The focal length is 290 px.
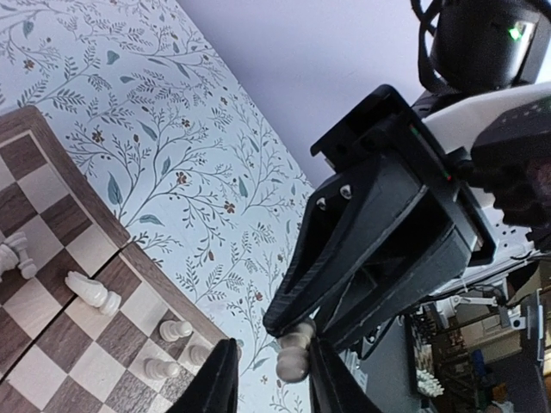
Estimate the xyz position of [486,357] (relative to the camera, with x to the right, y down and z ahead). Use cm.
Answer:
(241.0, 175.2, 239.0)

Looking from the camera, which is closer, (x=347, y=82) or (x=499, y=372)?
(x=347, y=82)

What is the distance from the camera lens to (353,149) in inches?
4.77

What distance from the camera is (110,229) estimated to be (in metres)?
0.199

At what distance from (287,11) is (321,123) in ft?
0.803

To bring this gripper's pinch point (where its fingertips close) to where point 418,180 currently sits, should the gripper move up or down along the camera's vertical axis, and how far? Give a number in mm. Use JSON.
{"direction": "up", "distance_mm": 60}

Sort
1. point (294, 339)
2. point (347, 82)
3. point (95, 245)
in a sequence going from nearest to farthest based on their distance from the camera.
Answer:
point (294, 339), point (95, 245), point (347, 82)

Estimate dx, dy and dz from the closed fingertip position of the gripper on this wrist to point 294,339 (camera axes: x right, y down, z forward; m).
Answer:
(0.007, -0.004, 0.001)

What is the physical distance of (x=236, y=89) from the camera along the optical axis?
52.8 cm

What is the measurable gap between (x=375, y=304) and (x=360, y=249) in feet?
0.071

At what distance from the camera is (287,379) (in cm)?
8.8

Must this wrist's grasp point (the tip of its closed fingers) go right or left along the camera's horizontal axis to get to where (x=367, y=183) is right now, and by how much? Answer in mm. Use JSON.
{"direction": "right", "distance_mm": 34}

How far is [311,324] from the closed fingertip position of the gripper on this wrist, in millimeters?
17

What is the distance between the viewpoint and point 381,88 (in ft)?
0.367

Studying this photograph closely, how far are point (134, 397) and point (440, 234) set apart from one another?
206mm

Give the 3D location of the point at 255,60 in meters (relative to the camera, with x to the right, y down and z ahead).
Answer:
(-0.038, -0.297, 0.566)

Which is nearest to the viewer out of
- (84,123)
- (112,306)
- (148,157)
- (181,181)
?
(112,306)

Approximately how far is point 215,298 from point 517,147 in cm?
28.1

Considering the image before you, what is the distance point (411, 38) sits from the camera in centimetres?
45.7

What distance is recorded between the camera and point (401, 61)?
1.587 ft

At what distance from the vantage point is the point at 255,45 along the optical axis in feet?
1.806

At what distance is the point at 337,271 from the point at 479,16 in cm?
13.9

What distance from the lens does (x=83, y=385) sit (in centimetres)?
13.2

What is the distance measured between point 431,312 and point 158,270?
52.28 inches

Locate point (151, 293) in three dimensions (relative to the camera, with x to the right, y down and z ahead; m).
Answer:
(-0.093, 0.070, 0.205)

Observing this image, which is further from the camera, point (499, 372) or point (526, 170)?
point (499, 372)

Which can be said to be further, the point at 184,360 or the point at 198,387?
the point at 184,360
